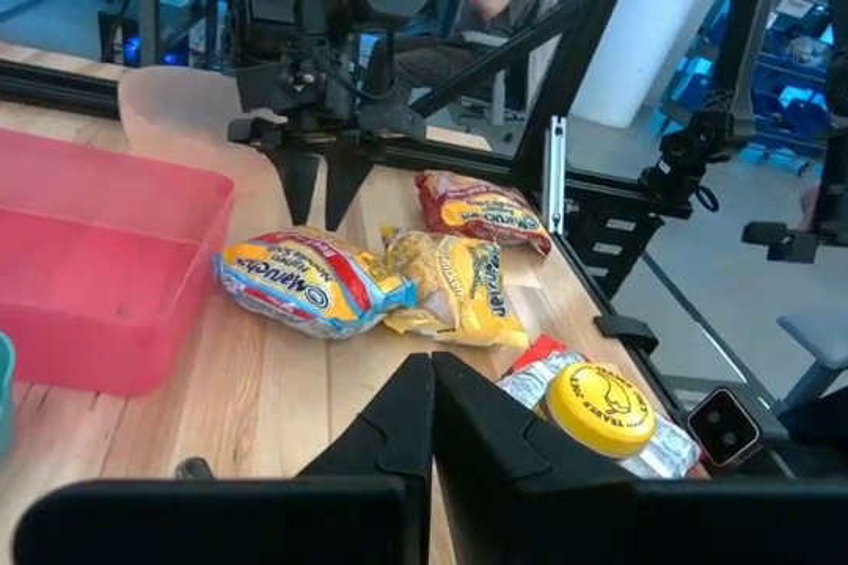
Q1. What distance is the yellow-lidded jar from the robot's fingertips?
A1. 6.0 inches

